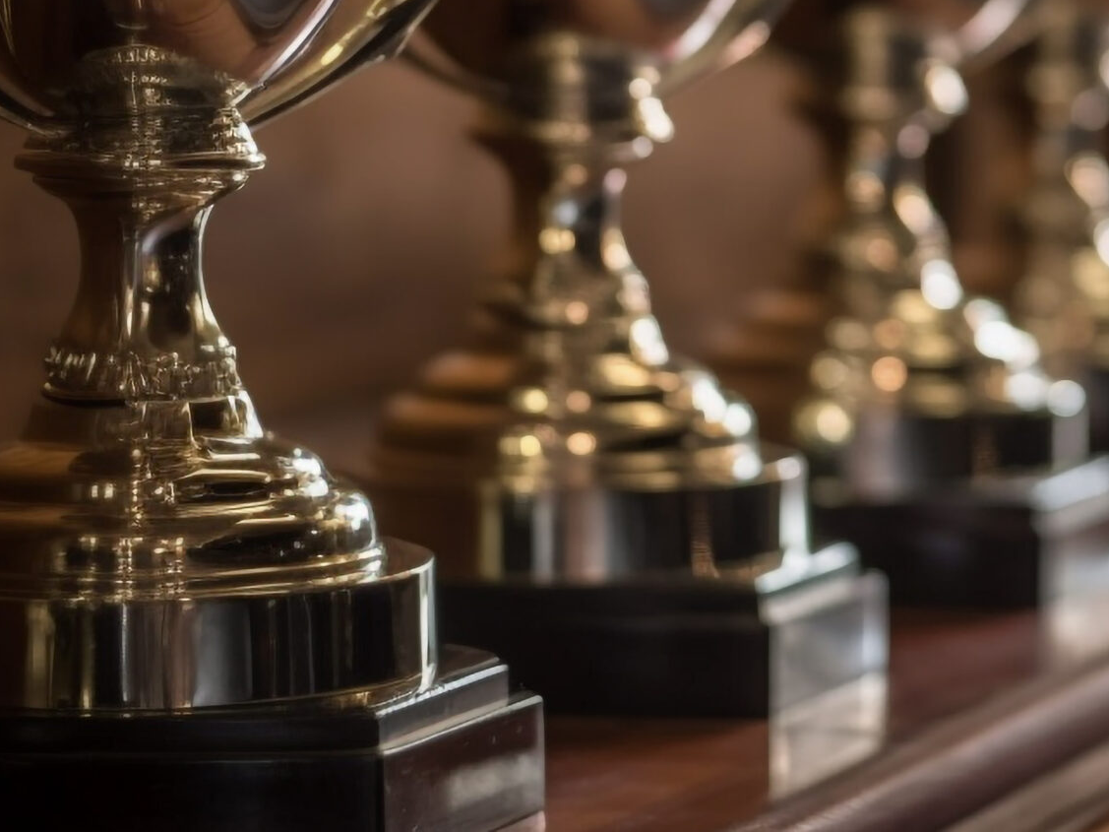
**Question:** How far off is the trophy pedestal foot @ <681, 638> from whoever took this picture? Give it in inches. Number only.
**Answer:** 49.5

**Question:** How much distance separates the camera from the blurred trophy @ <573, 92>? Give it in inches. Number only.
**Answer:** 51.0

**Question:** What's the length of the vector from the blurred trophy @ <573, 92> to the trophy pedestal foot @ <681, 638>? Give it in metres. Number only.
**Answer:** 0.148

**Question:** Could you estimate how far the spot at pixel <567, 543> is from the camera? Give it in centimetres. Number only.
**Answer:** 126.5

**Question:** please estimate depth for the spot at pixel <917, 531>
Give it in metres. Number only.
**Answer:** 1.427

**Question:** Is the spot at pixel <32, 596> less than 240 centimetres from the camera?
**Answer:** Yes

